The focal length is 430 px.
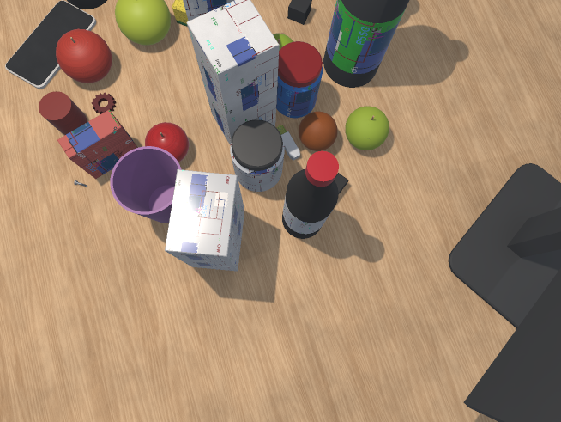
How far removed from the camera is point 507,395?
40.1 cm

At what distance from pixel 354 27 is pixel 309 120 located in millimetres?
133

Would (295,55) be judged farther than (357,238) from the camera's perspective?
No

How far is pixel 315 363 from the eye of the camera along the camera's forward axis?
0.577 metres

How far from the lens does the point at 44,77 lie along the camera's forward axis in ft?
2.133

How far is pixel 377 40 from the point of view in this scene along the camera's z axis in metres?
0.558

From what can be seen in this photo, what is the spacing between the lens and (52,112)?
59.1 centimetres

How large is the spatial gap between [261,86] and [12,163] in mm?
393

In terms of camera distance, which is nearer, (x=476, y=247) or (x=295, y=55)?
(x=295, y=55)

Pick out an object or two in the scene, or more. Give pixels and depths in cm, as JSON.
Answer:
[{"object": "box", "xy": [98, 144], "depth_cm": 55.4}, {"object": "jar", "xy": [257, 155], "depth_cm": 53.1}, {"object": "cylinder", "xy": [61, 112], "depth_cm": 59.1}]

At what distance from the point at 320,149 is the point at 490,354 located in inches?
14.61

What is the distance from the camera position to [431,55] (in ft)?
2.264

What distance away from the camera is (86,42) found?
60.1 cm

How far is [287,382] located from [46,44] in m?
0.615

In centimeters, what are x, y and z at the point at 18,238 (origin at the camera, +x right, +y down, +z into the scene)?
(-36.4, 3.8, 60.3)

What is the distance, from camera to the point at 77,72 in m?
0.610

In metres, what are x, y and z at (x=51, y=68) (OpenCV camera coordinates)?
(-0.346, -0.216, 0.654)
